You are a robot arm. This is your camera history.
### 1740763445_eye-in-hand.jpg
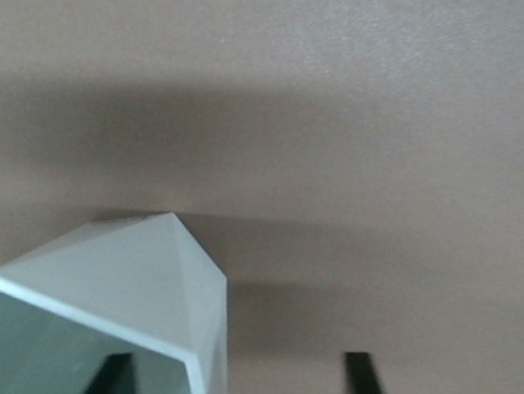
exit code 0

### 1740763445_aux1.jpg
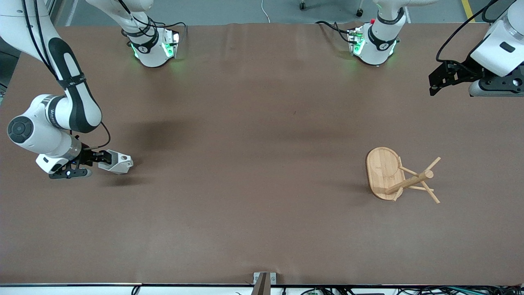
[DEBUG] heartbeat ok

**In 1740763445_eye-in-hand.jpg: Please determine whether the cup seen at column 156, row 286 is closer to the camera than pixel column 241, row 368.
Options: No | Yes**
Yes

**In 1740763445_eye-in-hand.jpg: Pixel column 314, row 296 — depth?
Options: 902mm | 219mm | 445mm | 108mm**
219mm

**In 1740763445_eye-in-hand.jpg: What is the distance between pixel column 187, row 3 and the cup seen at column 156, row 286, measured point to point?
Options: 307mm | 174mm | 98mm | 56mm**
98mm

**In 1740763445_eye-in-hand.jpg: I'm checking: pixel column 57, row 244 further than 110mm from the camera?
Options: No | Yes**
Yes

